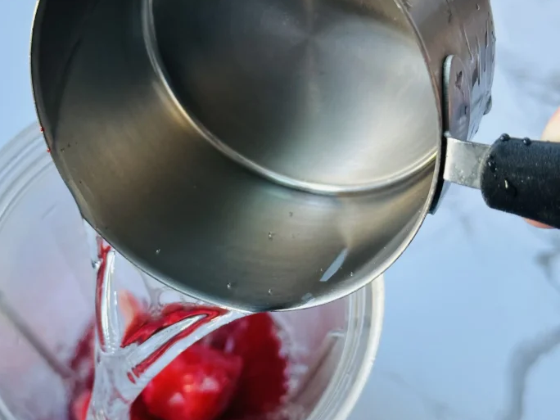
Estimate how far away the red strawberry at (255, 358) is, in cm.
25.1
